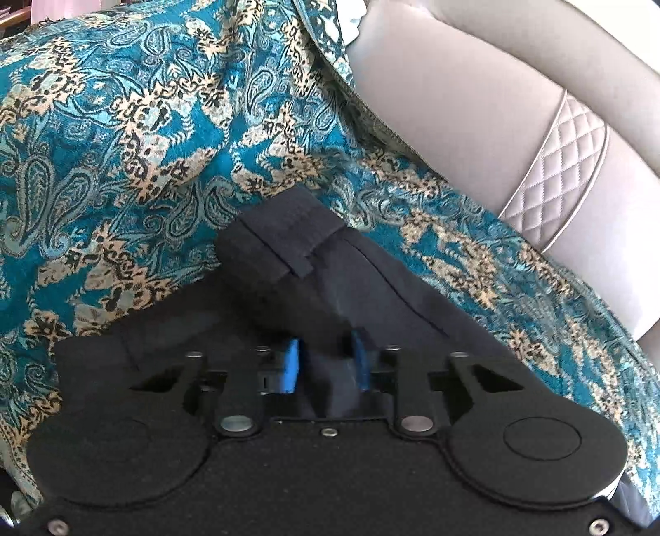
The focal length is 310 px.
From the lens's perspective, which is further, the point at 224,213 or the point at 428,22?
the point at 428,22

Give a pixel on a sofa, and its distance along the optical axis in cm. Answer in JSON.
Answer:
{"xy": [474, 103], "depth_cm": 32.5}

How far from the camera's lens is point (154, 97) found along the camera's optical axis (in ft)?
0.67

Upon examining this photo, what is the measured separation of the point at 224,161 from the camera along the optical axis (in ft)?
0.91

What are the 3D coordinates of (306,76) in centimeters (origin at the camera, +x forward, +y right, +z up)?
(33.6, -2.9, 23.3)

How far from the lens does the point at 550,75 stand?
285 millimetres

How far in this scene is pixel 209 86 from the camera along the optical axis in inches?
9.62

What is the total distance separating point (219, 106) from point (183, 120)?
0.04m

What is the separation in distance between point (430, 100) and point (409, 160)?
90 mm

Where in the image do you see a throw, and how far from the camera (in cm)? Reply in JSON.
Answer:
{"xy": [144, 144], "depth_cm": 20.7}

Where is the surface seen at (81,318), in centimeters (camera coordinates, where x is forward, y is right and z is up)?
(15.7, -17.1, -4.0)

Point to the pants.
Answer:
[330, 289]

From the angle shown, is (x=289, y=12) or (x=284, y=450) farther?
(x=289, y=12)

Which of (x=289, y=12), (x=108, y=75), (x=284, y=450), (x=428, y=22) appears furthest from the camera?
(x=428, y=22)

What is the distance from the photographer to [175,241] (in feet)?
0.73

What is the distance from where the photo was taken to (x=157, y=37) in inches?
8.22

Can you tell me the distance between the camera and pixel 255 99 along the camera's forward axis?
0.29 meters

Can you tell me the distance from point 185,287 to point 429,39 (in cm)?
43.3

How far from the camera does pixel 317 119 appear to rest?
36.9 cm
